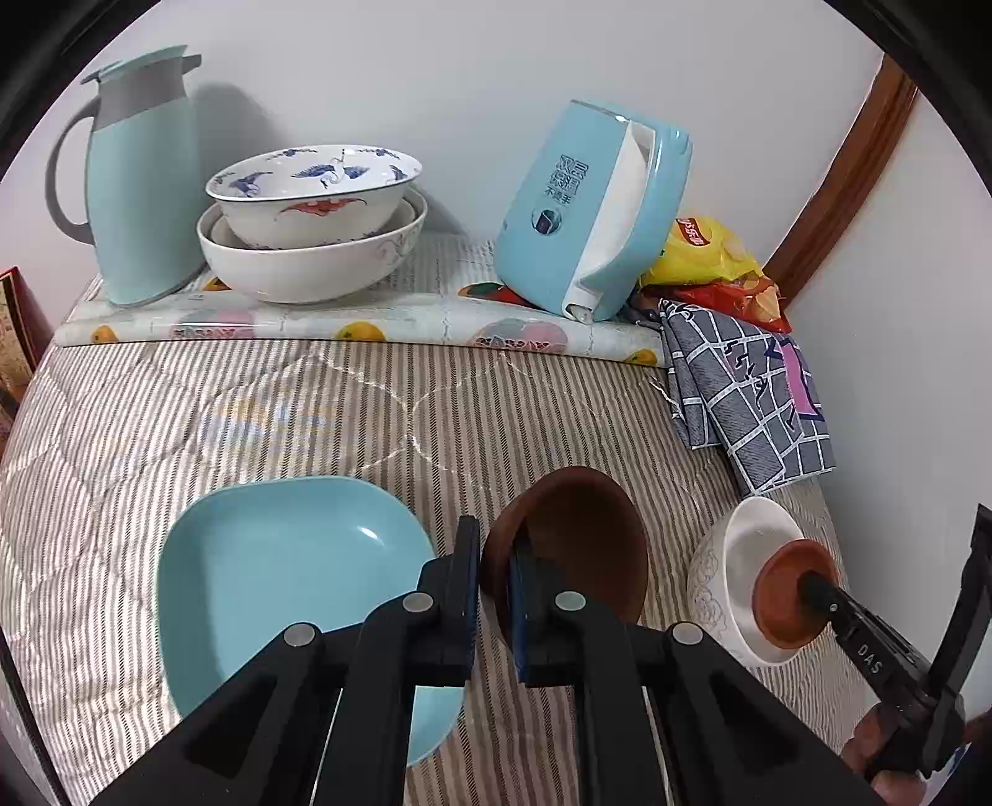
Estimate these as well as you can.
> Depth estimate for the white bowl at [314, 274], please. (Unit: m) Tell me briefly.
Close to 0.217 m.
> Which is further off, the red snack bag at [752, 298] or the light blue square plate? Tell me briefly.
Farther: the red snack bag
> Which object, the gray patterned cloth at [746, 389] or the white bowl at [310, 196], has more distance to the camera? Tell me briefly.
The gray patterned cloth is further.
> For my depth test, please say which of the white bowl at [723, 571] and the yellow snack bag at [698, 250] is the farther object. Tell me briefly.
Farther: the yellow snack bag
